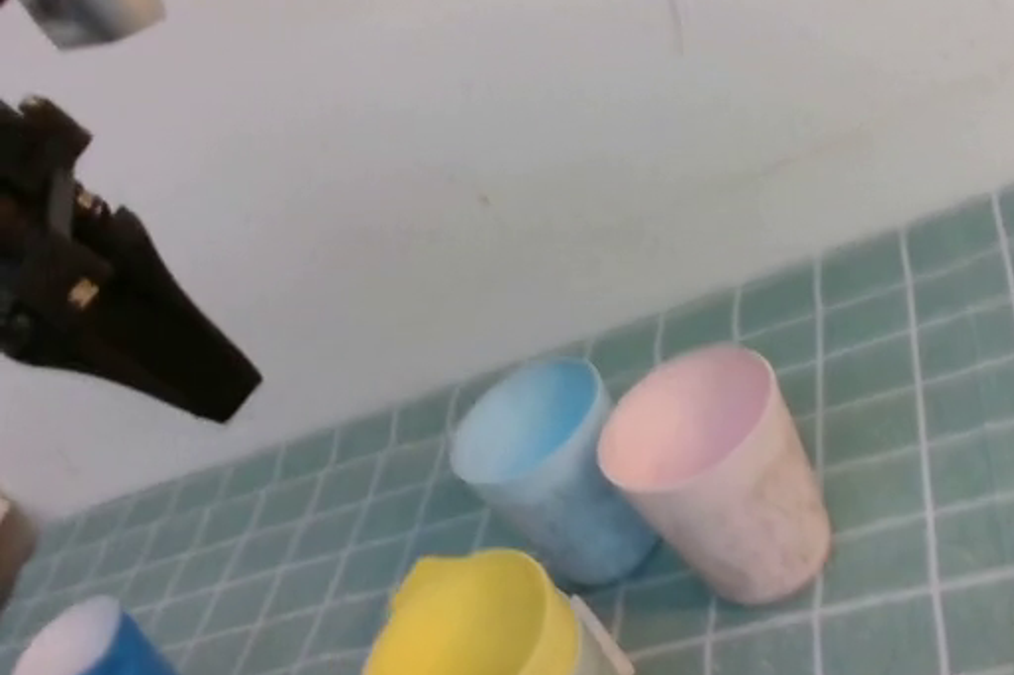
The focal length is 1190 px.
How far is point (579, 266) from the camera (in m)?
0.658
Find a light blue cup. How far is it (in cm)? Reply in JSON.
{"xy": [525, 442], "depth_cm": 52.8}
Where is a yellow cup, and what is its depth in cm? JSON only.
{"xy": [472, 658], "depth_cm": 43.1}
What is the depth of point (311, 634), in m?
0.617
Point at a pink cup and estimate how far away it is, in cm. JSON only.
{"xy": [709, 402], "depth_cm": 48.8}
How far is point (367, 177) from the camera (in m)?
0.642
